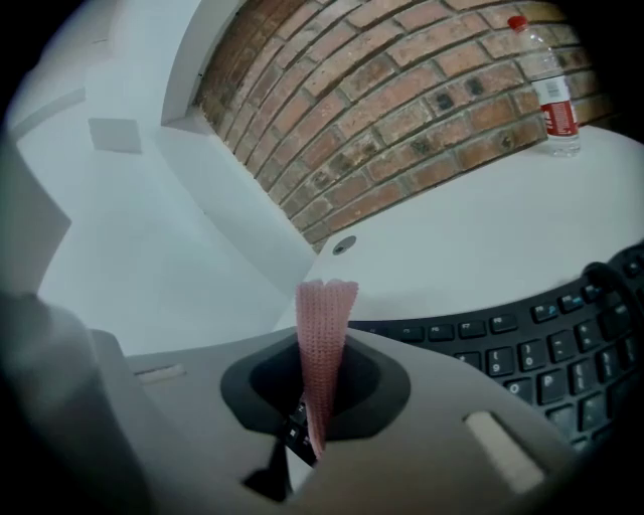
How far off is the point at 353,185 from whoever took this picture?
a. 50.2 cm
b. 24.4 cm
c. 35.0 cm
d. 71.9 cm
c
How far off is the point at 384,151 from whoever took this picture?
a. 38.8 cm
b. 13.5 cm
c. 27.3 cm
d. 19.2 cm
c
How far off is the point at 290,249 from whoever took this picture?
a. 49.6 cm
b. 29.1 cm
a
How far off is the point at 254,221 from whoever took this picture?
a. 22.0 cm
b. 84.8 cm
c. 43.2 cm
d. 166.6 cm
c
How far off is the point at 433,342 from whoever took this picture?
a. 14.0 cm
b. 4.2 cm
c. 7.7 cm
c
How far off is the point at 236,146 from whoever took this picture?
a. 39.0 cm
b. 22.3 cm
a
